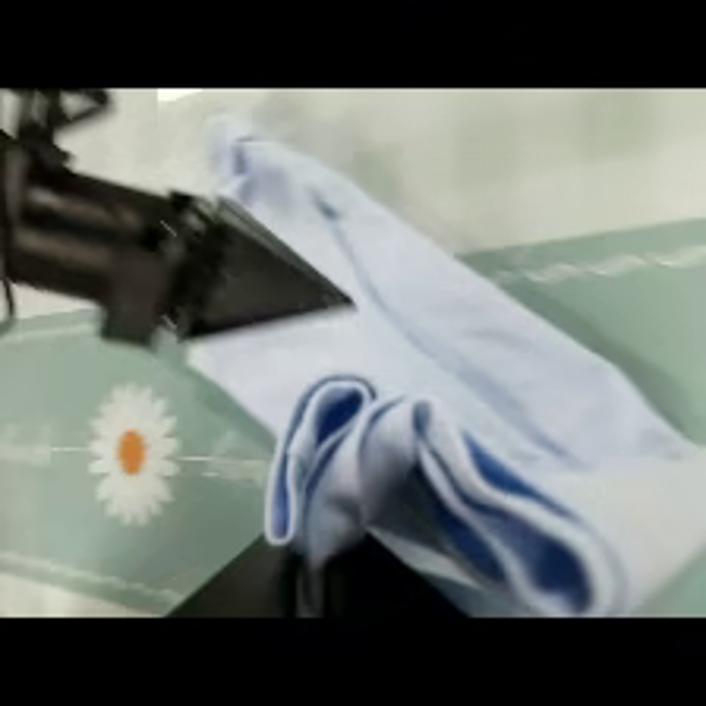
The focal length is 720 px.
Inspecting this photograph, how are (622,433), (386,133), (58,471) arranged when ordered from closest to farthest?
(622,433)
(386,133)
(58,471)

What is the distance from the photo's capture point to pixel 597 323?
38.7 cm

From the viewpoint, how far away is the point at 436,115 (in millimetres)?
462

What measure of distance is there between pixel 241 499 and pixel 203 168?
0.265 meters

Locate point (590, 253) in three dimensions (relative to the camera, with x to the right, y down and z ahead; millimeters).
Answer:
(155, -75, 394)

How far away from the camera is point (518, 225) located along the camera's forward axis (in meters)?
0.424

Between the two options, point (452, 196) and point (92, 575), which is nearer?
point (452, 196)

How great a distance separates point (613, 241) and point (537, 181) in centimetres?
6.1

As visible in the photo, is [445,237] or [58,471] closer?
[445,237]

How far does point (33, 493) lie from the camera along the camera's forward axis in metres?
0.719

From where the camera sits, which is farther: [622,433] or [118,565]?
[118,565]

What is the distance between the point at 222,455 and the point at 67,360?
0.220 metres

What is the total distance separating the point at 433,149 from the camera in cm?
46.2

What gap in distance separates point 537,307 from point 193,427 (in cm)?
29.2

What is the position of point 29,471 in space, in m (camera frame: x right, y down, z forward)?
(-0.277, 0.079, 0.723)

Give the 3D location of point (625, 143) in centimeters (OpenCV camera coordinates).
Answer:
(17.2, -13.4, 39.0)

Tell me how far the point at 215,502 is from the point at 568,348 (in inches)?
11.86

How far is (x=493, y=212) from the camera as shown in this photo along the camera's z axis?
1.427 ft

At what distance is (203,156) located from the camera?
578mm

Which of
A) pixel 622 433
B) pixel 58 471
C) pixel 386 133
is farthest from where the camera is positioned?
pixel 58 471

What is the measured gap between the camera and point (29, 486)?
0.722 meters

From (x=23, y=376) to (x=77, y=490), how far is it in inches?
5.60

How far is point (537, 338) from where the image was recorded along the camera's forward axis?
0.385 meters
